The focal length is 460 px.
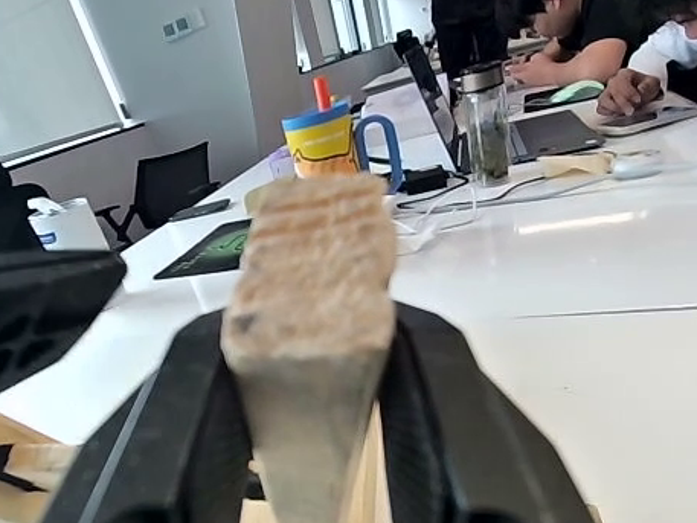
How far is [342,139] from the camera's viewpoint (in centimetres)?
56.1

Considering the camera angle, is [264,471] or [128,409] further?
[264,471]

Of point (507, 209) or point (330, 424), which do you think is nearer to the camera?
point (330, 424)

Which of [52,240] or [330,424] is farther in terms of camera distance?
[52,240]

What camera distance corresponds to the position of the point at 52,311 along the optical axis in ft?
0.348

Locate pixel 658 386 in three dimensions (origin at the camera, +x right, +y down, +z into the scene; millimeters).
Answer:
(206, 85, 326)

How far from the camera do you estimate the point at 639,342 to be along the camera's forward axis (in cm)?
37.1

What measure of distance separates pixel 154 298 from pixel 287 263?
70.1cm

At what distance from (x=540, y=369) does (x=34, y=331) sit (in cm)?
34.7

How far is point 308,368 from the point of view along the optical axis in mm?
69

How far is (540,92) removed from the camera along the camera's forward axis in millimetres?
1398

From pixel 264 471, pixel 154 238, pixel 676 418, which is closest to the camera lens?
pixel 264 471

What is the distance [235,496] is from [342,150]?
1.709 feet

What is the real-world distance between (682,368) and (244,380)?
364 mm

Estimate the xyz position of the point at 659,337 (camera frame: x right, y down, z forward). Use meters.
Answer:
(0.233, 0.059, 0.370)

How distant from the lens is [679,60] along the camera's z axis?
1034 mm

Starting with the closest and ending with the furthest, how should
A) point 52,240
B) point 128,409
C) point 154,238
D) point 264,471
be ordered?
point 128,409, point 264,471, point 52,240, point 154,238

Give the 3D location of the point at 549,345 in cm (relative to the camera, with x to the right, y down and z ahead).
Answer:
(16.2, 6.9, 38.9)

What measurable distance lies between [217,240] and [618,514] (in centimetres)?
81.1

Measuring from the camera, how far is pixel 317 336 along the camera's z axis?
0.225 ft

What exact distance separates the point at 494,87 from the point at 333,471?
75.6 cm

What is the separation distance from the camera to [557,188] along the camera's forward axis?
0.711 metres

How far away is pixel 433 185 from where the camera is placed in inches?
34.18
